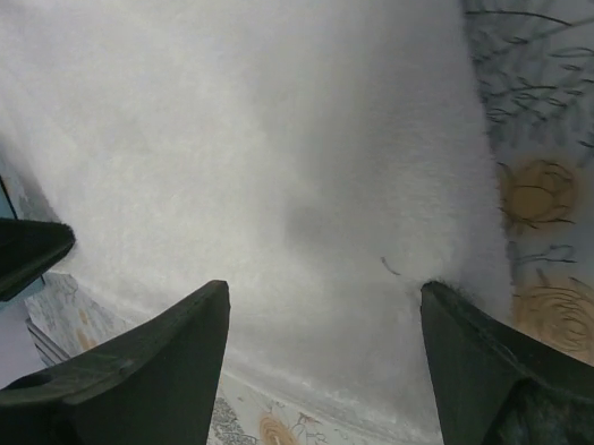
Operator: so is the towel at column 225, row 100 left of the tool tip or what
Answer yes or no.
Robot: Yes.
Operator: After going 20 centimetres forward, am I still short of the towel? Answer yes or no.
Robot: No.
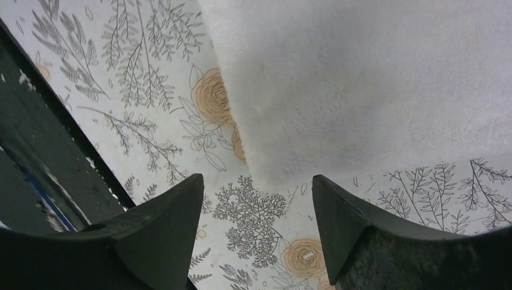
Operator: so is the towel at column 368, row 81 left of the tool tip or what
Answer yes or no.
Robot: No.
Operator: After going 2 centimetres forward, am I still short of the towel? Answer yes or no.
Robot: Yes.
